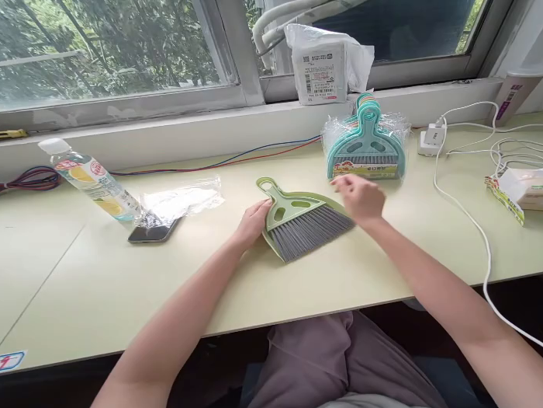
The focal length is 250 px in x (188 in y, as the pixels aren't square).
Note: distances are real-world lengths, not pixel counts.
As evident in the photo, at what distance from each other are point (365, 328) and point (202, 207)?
0.455 meters

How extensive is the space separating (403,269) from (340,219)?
0.158 m

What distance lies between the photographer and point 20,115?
0.688 meters

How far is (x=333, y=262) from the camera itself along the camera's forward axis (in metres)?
0.391

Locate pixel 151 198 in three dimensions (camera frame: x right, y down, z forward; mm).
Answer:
(-260, -17, 581)

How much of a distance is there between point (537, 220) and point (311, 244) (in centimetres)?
39.2

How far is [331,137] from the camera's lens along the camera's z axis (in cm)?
51.4

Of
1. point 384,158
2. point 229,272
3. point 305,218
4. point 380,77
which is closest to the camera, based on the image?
point 229,272

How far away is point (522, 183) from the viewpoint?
38.5cm

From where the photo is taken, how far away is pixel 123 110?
0.696m

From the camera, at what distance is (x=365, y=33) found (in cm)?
121.1

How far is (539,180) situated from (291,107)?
57.0 cm

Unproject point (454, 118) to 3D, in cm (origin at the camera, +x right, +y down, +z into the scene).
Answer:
(52.7, -32.6, 65.6)

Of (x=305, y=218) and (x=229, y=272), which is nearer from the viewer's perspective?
(x=229, y=272)

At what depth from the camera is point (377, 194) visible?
37.8cm

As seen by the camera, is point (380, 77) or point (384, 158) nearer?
point (384, 158)

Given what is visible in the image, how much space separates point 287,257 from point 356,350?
0.870ft

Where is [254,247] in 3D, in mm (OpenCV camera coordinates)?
(-26, 93, 405)

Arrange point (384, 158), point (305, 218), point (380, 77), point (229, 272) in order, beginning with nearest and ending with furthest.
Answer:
point (229, 272) → point (305, 218) → point (384, 158) → point (380, 77)

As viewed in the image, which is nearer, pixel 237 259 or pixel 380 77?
pixel 237 259

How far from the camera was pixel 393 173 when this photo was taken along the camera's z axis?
52.2 cm

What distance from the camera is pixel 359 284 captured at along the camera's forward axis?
1.195ft

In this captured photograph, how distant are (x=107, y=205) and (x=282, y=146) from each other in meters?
0.437
